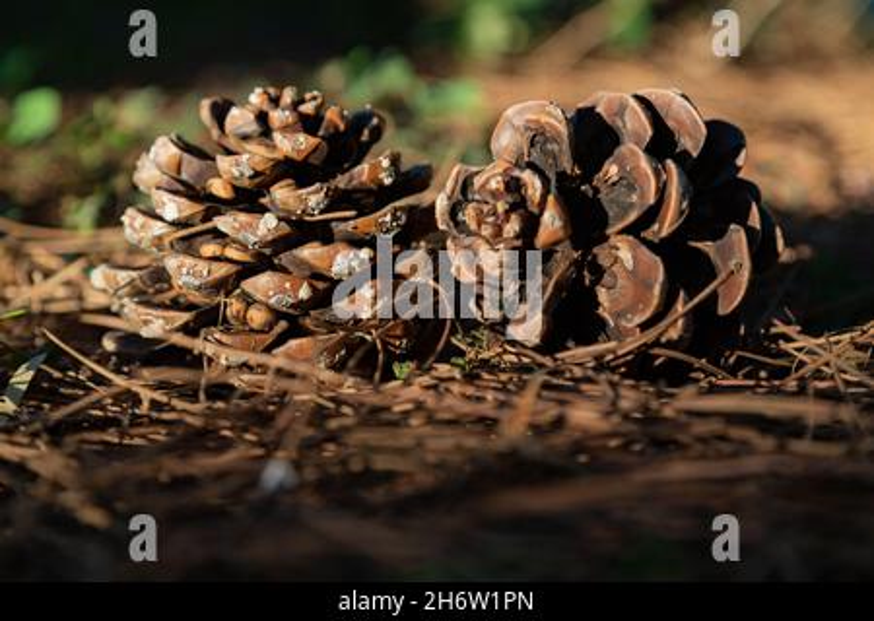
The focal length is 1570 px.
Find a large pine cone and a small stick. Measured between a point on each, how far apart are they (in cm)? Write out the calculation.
Large pine cone: pixel (616, 218), depth ~ 35.0 cm
Small stick: pixel (123, 381), depth ~ 36.1 cm
Offset across the image ~ 11.8 cm
Depth offset = 36.1 - 35.0 = 1.1 cm
Straight-line distance = sqrt(offset across the image**2 + depth offset**2) = sqrt(11.8**2 + 1.1**2) = 11.9 cm
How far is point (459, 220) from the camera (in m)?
0.349
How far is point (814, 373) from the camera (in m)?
0.366
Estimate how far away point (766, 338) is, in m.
0.383
